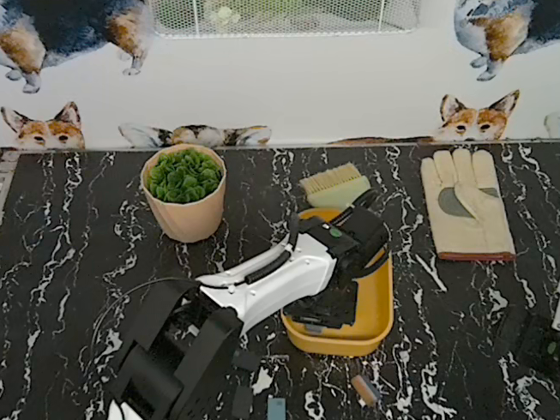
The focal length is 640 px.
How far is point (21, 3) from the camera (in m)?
1.033
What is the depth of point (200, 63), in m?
1.143
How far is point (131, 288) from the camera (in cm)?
105.0
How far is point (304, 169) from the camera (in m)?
1.211
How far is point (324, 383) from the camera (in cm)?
93.2
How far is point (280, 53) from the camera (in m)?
1.116
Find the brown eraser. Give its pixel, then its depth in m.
(362, 387), 0.923 m
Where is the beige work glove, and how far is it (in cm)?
(463, 186), 116.0 cm
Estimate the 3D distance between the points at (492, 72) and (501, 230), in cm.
28.9
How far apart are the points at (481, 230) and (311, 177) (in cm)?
31.4
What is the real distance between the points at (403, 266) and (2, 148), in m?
0.805
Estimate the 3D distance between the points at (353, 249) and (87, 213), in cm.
58.7
